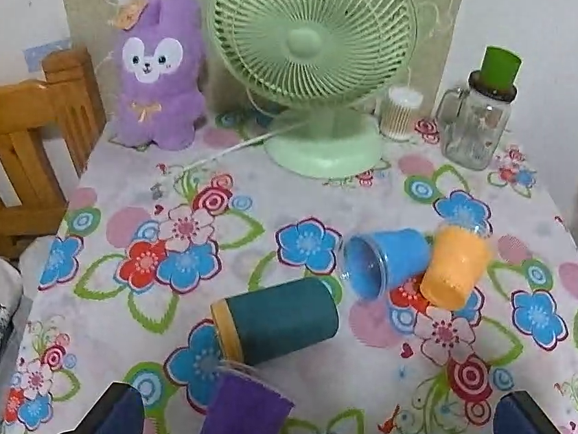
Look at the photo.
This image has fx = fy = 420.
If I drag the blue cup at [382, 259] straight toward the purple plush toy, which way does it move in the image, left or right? left
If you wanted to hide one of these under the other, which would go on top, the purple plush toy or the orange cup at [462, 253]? the purple plush toy
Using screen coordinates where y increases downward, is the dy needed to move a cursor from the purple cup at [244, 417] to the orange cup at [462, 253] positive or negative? negative
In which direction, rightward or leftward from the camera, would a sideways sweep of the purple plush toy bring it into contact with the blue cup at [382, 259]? rightward
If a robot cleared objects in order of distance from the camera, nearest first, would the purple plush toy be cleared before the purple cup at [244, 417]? no
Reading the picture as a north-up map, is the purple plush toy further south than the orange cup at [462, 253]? no
